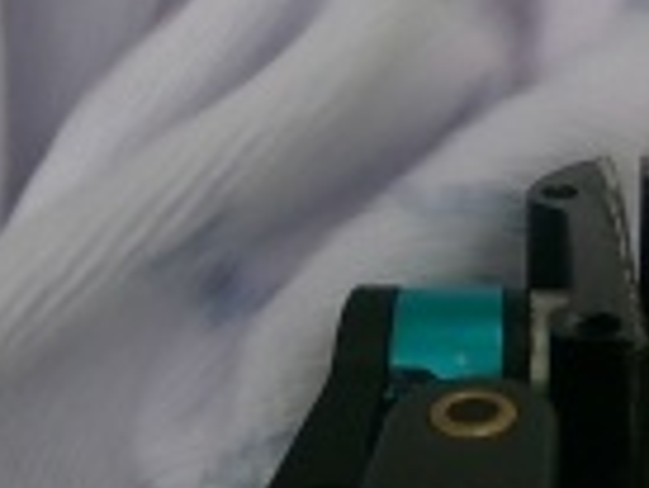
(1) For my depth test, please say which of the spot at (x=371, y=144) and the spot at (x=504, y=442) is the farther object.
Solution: The spot at (x=371, y=144).
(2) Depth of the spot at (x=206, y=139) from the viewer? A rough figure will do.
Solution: 132 millimeters.
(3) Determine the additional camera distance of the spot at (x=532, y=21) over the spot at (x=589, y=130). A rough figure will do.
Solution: 25 millimeters.
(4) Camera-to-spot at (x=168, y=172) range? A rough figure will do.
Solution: 130 millimeters.
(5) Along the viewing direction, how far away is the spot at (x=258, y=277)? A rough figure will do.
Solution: 136 millimeters.
